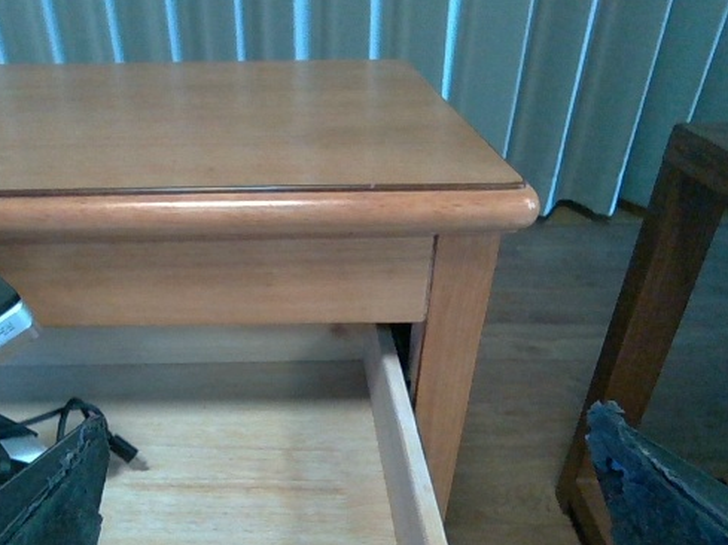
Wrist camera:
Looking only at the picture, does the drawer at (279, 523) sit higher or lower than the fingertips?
lower
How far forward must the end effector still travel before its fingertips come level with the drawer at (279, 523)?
6.7 inches
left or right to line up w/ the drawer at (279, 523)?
left
